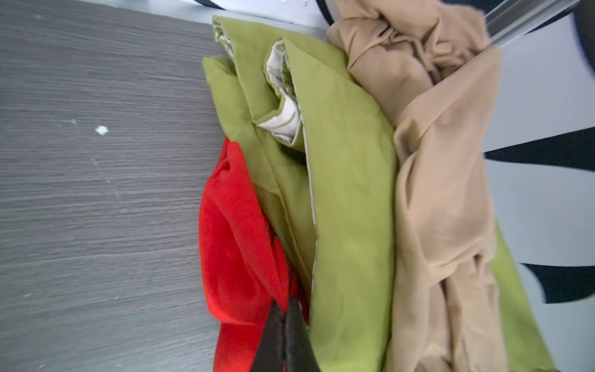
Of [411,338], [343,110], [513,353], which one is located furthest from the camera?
[513,353]

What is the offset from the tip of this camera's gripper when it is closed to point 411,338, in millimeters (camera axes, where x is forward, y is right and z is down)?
(19, 70, 26)

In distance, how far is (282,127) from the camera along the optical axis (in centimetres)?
13.5

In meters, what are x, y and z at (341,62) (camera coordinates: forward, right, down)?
(0.205, 0.055, -0.115)

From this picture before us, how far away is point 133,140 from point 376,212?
0.647ft

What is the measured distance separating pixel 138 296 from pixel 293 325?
15.2cm

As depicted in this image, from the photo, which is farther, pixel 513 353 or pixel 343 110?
pixel 513 353

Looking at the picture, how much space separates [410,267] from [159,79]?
0.24 m

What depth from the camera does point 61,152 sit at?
0.528ft

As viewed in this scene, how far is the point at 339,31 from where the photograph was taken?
0.20 meters

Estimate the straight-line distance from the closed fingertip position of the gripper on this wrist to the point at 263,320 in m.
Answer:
0.02

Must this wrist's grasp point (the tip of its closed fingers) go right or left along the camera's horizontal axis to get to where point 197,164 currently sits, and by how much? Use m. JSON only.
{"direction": "left", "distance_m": 0.077}

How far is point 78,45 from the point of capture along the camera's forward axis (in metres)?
0.17

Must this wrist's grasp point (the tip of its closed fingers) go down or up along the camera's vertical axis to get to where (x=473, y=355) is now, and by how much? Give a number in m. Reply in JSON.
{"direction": "down", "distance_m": 0.057}

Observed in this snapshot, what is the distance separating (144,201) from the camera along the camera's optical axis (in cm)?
17.2

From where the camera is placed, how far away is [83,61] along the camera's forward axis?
17.3cm

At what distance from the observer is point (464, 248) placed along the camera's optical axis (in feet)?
0.46

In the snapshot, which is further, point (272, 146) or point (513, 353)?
point (513, 353)

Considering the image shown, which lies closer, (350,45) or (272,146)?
(272,146)

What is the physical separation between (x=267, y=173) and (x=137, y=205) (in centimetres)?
11.7

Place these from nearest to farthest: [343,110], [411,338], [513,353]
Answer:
[411,338] → [343,110] → [513,353]

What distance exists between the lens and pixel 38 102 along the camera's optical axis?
16.1cm

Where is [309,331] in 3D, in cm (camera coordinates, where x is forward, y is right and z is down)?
(9.7, 1.1, 6.3)

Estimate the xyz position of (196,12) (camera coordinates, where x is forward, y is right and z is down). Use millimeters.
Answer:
(214, -91, -168)

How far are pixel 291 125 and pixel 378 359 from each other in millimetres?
136

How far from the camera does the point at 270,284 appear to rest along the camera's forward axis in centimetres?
9.3

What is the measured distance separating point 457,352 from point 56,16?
1.269ft
